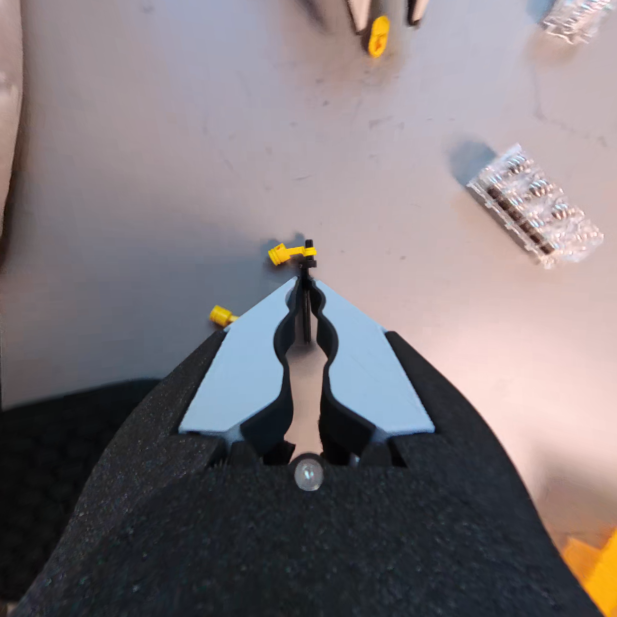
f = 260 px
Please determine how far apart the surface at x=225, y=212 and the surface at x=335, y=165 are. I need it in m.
0.069 m

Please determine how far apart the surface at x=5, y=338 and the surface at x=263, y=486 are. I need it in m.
0.219 m

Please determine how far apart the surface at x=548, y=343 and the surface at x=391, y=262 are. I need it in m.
0.103 m

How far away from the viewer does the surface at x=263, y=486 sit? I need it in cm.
5.0 cm

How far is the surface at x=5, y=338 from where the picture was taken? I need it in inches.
6.5 in

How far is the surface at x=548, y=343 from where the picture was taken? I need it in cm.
15.2 cm

